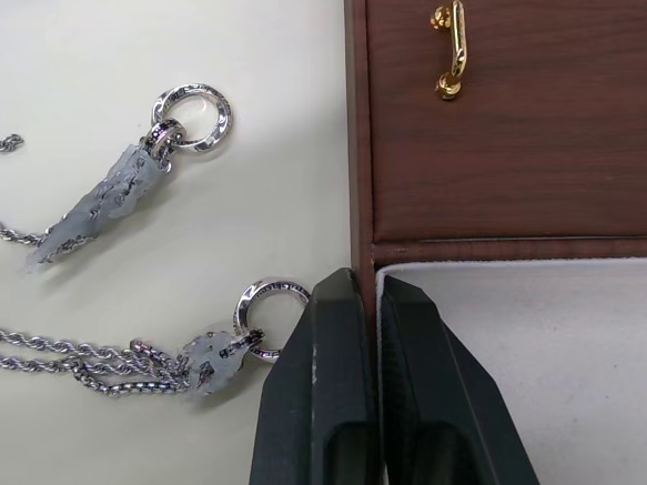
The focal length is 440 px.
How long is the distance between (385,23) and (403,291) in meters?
0.057

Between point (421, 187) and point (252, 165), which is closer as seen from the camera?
point (421, 187)

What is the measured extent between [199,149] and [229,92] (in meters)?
0.019

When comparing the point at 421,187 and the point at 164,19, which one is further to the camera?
the point at 164,19

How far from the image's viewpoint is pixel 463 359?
69 millimetres

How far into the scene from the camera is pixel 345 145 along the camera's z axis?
0.118 meters

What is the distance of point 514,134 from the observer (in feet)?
0.298

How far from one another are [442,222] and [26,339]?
0.340 ft

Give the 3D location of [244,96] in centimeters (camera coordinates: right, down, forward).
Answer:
(-2.2, -4.1, 12.1)

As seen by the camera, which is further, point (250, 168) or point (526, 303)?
point (250, 168)

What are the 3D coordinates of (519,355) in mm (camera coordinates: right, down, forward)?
(44, 25, 96)

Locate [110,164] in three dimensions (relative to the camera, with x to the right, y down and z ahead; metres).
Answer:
(-0.057, -0.021, 0.116)

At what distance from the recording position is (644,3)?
0.323 ft

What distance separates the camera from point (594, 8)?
0.320 feet

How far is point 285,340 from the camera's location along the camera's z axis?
0.107 meters

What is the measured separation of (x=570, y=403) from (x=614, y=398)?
1.0 cm

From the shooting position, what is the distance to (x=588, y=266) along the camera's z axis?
0.318ft

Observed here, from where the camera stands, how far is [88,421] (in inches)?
4.08

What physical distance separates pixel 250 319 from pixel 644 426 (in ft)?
0.309

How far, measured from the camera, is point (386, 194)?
0.088 meters

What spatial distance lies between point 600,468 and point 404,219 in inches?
2.84
